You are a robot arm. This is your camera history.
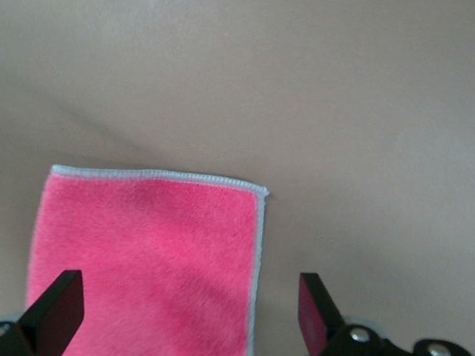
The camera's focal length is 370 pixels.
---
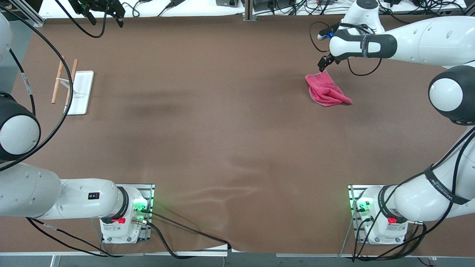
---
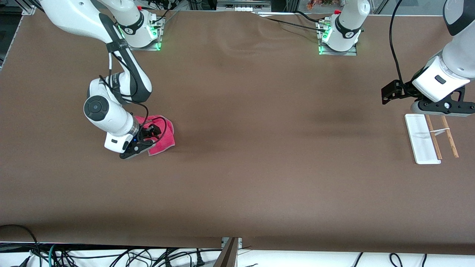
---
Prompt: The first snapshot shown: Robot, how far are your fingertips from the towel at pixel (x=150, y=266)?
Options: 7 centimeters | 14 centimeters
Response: 7 centimeters

